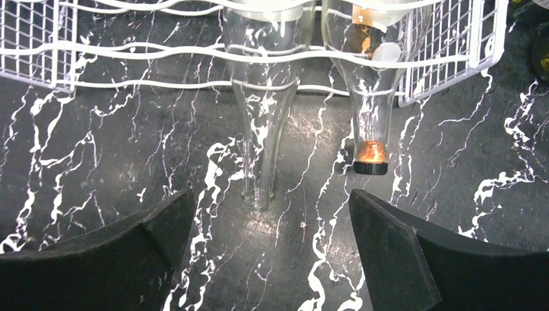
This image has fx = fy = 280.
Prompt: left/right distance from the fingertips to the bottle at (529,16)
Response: 25.6 cm to the right

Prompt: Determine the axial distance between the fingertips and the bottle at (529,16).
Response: About 20.0 cm

